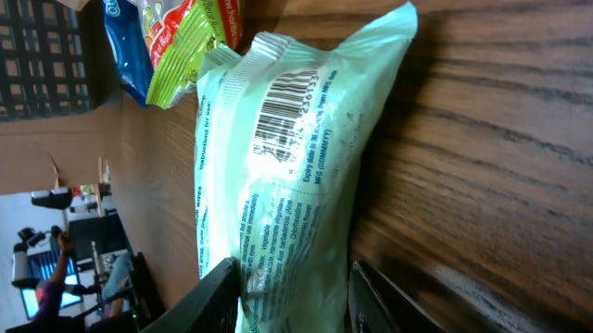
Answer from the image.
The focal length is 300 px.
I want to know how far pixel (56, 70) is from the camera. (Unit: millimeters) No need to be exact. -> 406 millimetres
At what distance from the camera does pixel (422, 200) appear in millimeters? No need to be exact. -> 84 millimetres
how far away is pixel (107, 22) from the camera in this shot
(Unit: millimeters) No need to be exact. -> 226 millimetres
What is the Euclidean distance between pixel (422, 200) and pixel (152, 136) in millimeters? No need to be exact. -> 307 millimetres
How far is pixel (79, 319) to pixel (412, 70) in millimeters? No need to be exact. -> 473 millimetres
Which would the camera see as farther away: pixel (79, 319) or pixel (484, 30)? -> pixel (79, 319)
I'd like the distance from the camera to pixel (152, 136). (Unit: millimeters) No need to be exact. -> 323 millimetres
